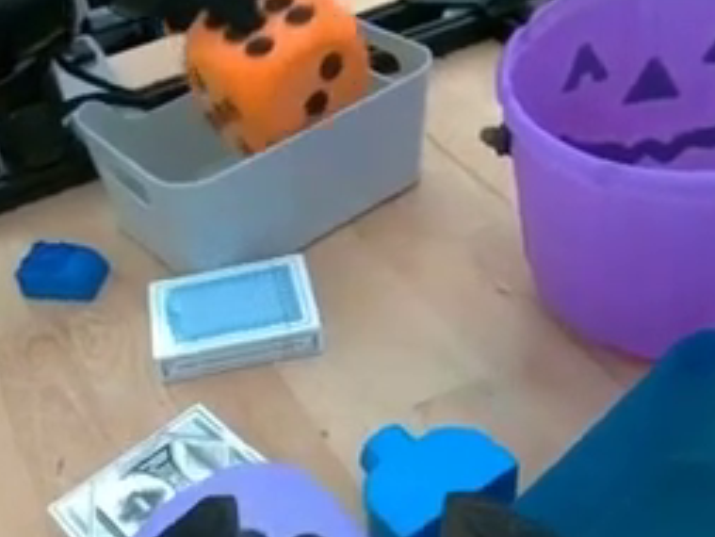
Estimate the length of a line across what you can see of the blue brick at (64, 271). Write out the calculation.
Real size: about 5.5 cm
Endpoints: (18, 268), (106, 274)
Apparent size = sqrt((106 - 18)^2 + (274 - 268)^2) = 88 px
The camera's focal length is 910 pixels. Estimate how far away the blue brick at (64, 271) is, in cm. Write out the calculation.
Distance from the camera = focal length * real size / apparent size = 910 * 5.5 / 88 = 56.9 cm
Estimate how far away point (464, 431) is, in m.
0.402
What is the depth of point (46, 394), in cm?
50.6
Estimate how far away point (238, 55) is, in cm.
49.3
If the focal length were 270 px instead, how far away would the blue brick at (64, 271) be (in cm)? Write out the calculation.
Distance from the camera = focal length * real size / apparent size = 270 * 5.5 / 88 = 16.9 cm
